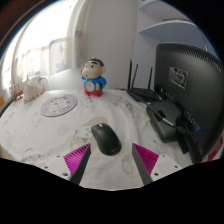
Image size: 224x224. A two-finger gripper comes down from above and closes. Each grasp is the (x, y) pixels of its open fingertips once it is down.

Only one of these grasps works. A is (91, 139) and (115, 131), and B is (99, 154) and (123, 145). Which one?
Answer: A

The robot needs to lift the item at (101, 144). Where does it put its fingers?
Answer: [[92, 141], [118, 135]]

